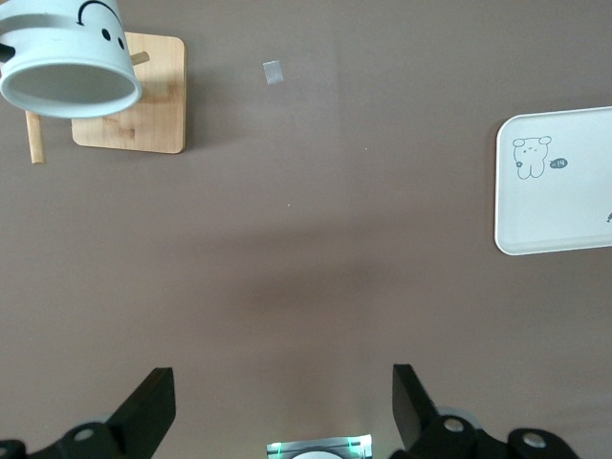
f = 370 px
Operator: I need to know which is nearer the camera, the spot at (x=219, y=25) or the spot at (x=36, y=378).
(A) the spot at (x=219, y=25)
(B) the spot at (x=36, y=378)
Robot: (A)
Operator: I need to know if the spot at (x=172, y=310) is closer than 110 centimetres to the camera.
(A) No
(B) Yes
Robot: (B)
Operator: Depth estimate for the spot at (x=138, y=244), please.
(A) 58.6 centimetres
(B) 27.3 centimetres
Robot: (A)
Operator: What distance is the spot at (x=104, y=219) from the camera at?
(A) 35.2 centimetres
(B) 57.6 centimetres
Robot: (B)
